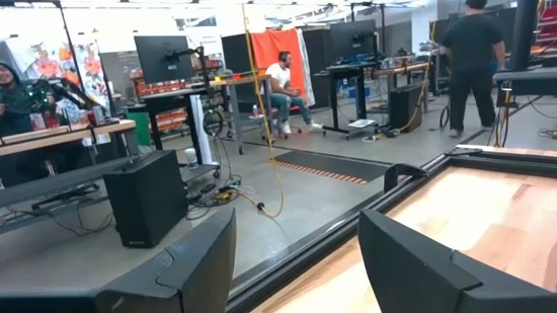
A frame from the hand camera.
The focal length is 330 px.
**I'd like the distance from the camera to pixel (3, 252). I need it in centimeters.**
The camera is 251.0 centimeters from pixel (3, 252).

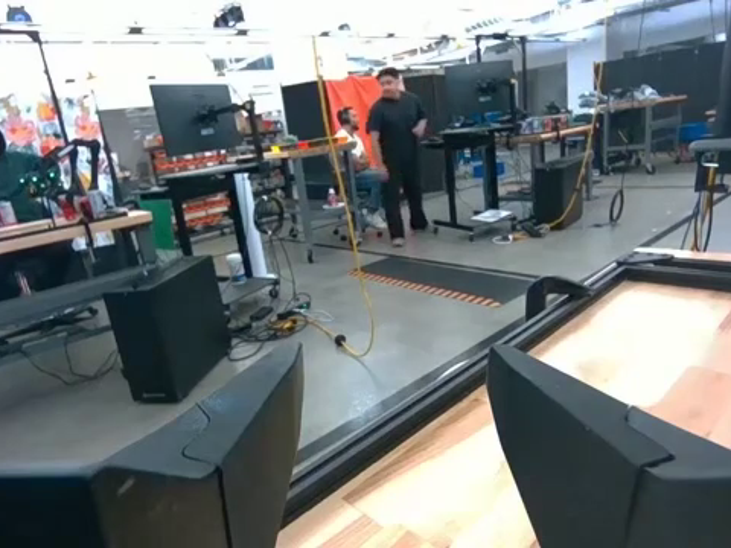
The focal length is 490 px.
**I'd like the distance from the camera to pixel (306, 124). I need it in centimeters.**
The camera is 478.3 centimeters from pixel (306, 124).

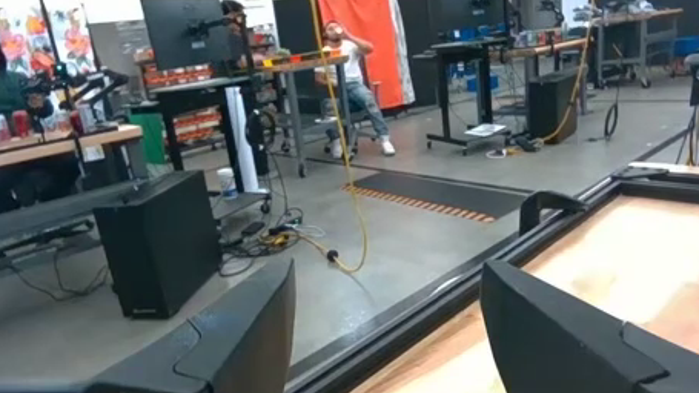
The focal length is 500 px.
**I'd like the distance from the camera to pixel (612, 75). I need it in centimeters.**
The camera is 470.6 centimeters from pixel (612, 75).

